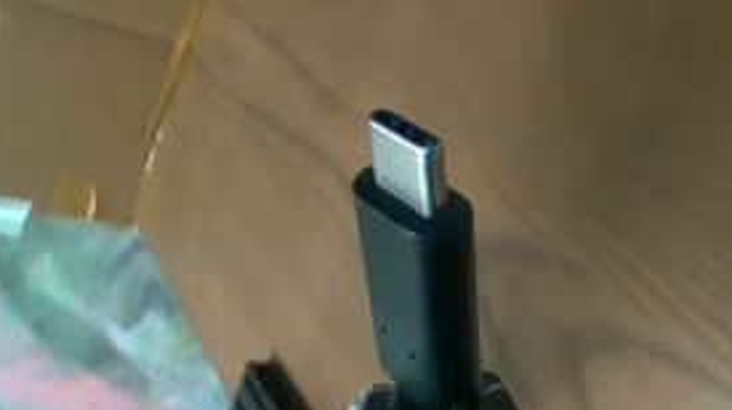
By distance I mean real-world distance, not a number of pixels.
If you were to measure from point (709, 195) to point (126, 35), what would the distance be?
67.5cm

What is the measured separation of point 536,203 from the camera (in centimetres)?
45.1

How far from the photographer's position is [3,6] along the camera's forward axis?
2.693ft

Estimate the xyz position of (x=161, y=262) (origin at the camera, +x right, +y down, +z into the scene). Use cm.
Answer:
(-20.0, 5.5, 86.9)

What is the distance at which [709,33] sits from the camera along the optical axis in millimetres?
374

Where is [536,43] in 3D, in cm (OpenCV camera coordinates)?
(9.4, -8.9, 46.6)

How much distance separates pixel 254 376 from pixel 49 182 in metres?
0.409

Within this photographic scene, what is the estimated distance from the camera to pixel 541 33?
463mm

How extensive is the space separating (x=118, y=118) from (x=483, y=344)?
0.587m

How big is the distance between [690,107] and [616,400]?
0.136 meters

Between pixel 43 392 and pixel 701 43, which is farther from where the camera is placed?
pixel 43 392

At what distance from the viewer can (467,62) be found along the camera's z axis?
1.683 feet

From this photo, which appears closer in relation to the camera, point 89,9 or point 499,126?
point 499,126

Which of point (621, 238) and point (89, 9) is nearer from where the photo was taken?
point (621, 238)

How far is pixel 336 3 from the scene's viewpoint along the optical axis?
65.3 centimetres

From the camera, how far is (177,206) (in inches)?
33.84

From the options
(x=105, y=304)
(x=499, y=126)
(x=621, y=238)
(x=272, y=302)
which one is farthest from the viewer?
(x=105, y=304)

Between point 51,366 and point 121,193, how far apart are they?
22.5 centimetres

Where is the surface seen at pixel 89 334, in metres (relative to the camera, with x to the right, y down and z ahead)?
(-0.320, 0.148, 1.034)

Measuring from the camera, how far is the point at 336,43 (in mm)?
645

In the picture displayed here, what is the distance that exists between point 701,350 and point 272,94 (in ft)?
1.475

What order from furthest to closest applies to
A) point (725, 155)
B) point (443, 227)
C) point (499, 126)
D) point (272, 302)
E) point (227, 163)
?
1. point (227, 163)
2. point (272, 302)
3. point (499, 126)
4. point (725, 155)
5. point (443, 227)

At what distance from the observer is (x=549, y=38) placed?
1.504ft
